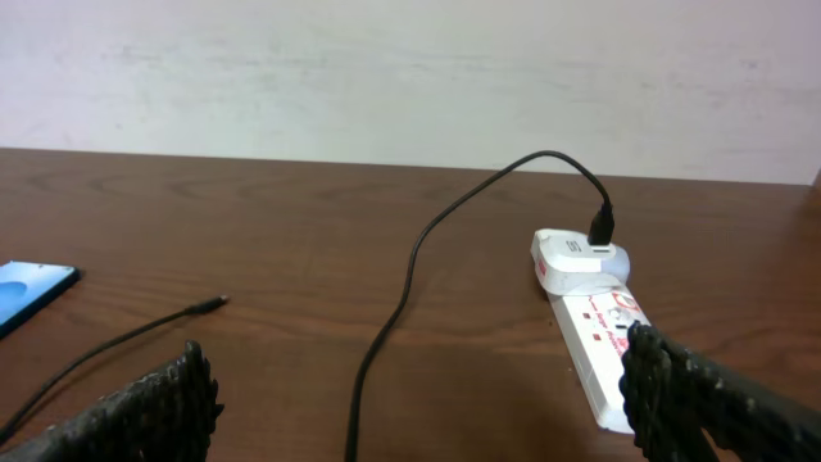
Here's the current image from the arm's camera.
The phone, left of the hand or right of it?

left

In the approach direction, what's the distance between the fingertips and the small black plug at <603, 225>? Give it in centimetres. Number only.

23.4

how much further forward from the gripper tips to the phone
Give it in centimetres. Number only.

23.2

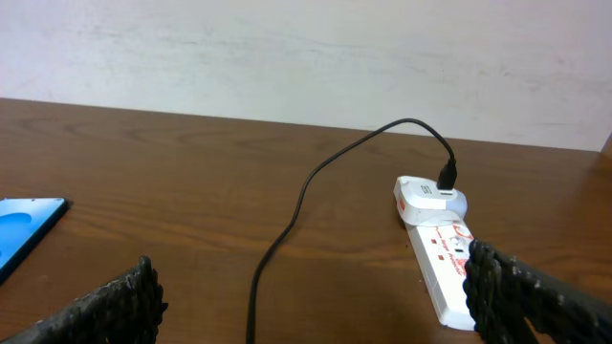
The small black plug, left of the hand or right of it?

right

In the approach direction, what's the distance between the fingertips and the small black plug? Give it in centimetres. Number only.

23.2

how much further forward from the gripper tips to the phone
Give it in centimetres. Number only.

20.9

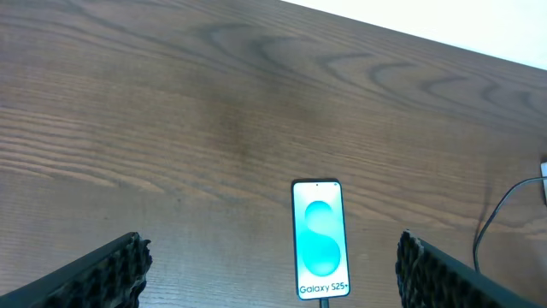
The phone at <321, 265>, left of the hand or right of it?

right

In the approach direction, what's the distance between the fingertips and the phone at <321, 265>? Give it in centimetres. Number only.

20.3

